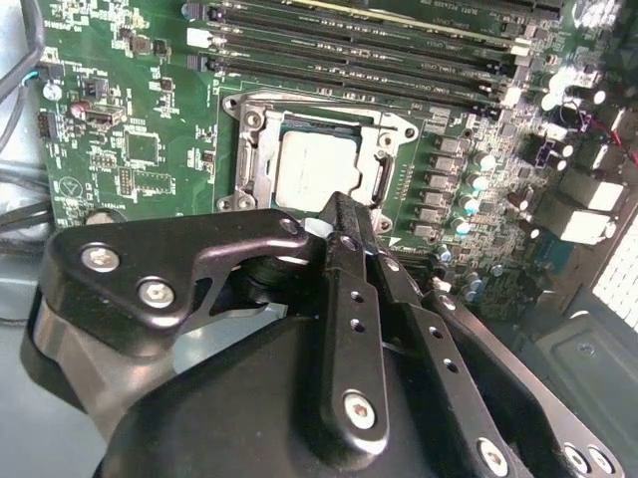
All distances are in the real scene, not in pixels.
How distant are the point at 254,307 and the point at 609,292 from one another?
0.205 metres

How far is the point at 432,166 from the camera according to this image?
0.721 ft

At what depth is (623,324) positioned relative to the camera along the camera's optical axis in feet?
0.662

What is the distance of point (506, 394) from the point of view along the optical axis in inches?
3.69

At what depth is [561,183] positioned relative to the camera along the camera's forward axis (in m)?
0.229

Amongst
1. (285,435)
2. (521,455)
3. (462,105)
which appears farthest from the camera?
(462,105)

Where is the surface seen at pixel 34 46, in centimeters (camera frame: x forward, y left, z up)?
(17.0, 12.3, 8.3)

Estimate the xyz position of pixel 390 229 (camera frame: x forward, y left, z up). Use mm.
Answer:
(240, -44, 5)

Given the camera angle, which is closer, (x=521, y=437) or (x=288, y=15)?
(x=521, y=437)

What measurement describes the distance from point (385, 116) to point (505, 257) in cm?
12.7

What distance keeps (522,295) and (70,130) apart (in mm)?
293

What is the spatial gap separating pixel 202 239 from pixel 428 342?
0.055m

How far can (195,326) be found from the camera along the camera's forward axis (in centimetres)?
9.6

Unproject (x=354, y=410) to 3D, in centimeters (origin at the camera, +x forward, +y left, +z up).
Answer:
(6.2, -0.6, -2.8)

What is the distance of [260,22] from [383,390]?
0.175 metres

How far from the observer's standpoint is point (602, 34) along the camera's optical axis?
0.641 feet

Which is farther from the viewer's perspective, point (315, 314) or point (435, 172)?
point (435, 172)

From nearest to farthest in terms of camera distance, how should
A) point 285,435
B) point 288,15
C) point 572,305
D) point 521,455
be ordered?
1. point 285,435
2. point 521,455
3. point 288,15
4. point 572,305

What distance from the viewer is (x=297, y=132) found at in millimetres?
203

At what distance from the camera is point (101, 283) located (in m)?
0.066

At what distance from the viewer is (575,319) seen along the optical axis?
224mm

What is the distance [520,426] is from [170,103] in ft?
0.655

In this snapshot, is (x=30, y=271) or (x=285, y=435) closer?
(x=285, y=435)
